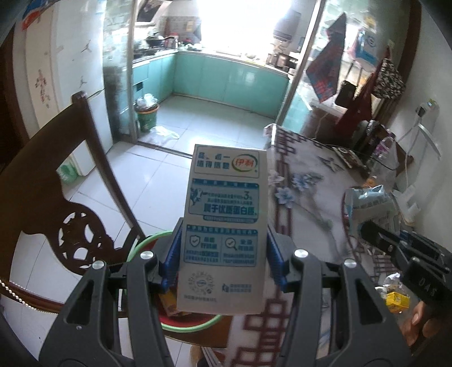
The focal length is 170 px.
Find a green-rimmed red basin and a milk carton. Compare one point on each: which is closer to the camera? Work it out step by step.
Green-rimmed red basin: at (195, 325), depth ≈ 25.7 cm
Milk carton: at (224, 226), depth ≈ 9.7 cm
Depths: 9.7 < 25.7
Closer: milk carton
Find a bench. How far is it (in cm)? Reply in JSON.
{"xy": [311, 203], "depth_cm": 42.7}
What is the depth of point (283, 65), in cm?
217.5
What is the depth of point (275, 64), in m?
2.195
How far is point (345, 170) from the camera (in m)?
0.592
